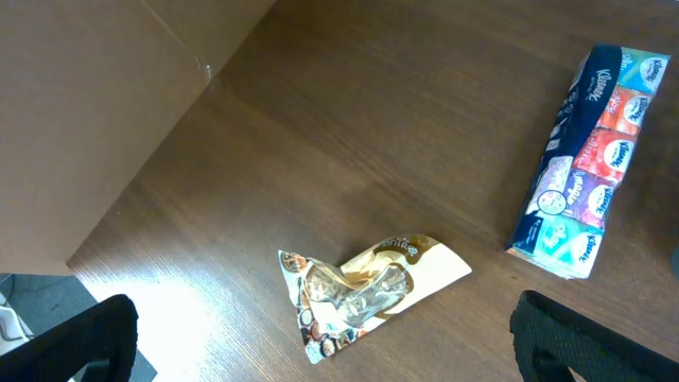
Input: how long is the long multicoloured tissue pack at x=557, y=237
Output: 0.268 meters
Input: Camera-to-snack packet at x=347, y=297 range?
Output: 0.392 meters
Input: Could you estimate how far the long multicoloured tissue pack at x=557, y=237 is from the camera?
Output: 0.350 meters
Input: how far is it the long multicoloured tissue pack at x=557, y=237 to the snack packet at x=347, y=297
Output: 0.231 meters
